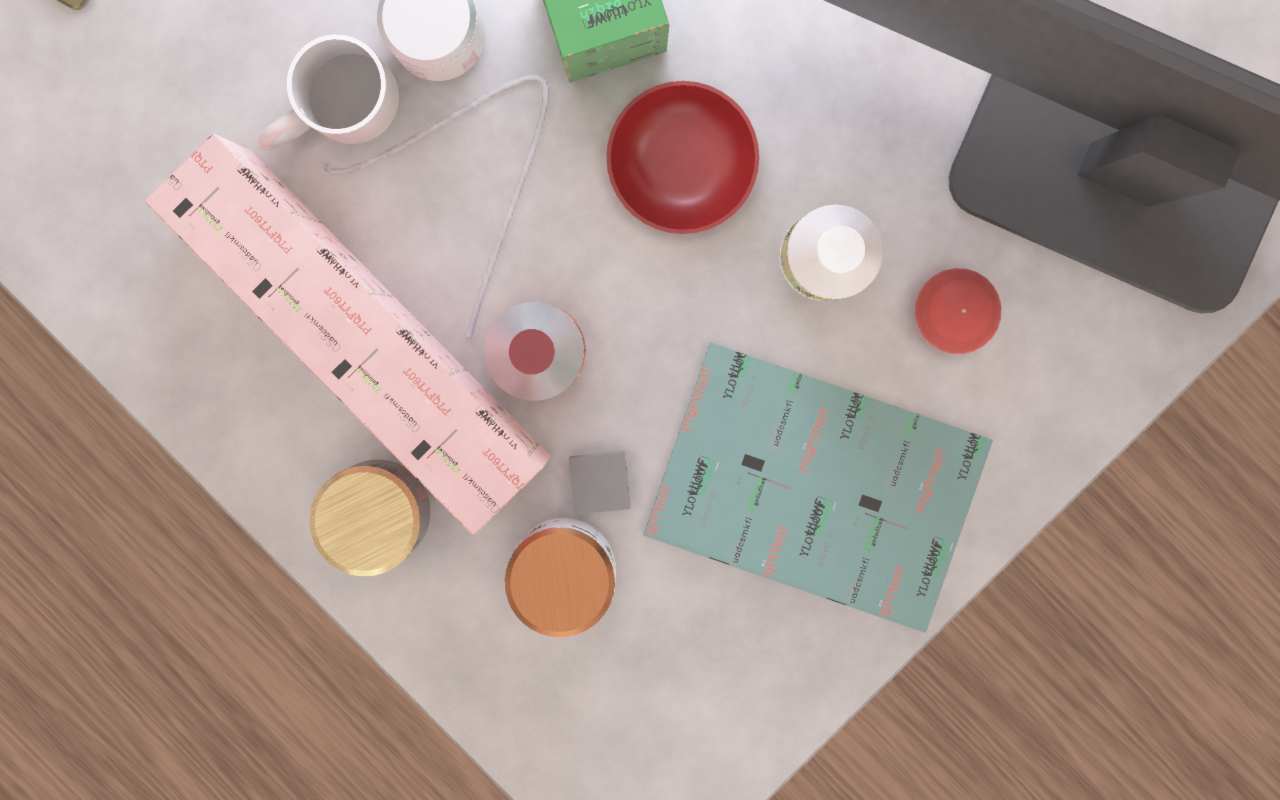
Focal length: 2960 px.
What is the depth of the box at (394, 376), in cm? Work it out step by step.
True size: about 30.1 cm
Edge pixels: (183, 162), (512, 496)
Size in pixels = sqrt((512 - 183)^2 + (496 - 162)^2) = 469 px
Distance = focal length * true size / size in pixels = 2960 * 30.1 / 469 = 190.0 cm
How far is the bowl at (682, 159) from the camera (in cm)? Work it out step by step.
True size: about 10.6 cm
Edge pixels: (682, 81), (682, 233)
Size in pixels = 233 - 81 = 152 px
Distance = focal length * true size / size in pixels = 2960 * 10.6 / 152 = 206.4 cm
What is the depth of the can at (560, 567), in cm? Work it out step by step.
True size: about 7.9 cm
Edge pixels: (560, 518), (560, 636)
Size in pixels = 636 - 518 = 118 px
Distance = focal length * true size / size in pixels = 2960 * 7.9 / 118 = 198.2 cm
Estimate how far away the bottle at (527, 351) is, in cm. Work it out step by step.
True size: about 6.7 cm
Edge pixels: (485, 351), (585, 351)
Size in pixels = 585 - 485 = 100 px
Distance = focal length * true size / size in pixels = 2960 * 6.7 / 100 = 198.3 cm
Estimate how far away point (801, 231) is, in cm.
194.9
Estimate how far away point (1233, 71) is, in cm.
207.4
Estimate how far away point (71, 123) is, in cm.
208.5
